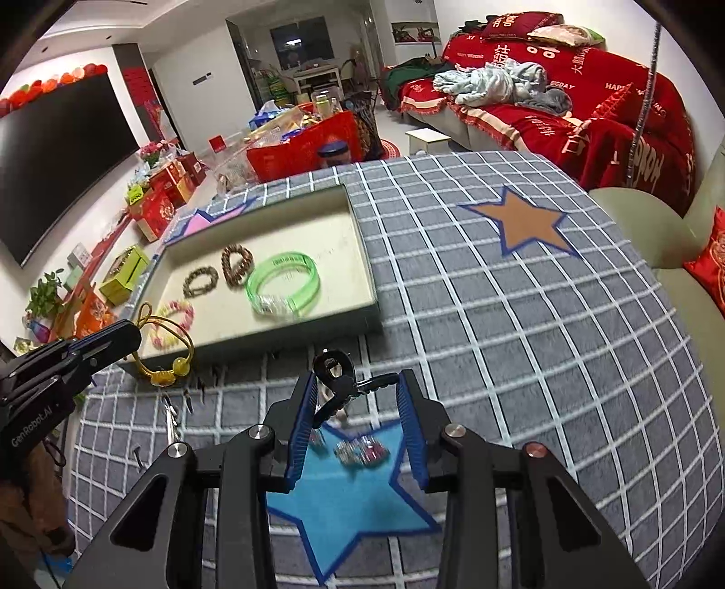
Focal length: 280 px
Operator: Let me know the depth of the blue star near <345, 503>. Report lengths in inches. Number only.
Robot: 5.9
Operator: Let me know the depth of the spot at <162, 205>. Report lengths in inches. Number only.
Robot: 72.3
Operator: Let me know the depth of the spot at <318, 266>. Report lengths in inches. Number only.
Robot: 11.3
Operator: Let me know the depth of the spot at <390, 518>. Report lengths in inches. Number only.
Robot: 5.4
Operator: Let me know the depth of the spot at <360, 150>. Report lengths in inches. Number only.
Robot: 31.7
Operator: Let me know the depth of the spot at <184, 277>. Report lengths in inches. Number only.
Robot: 13.3
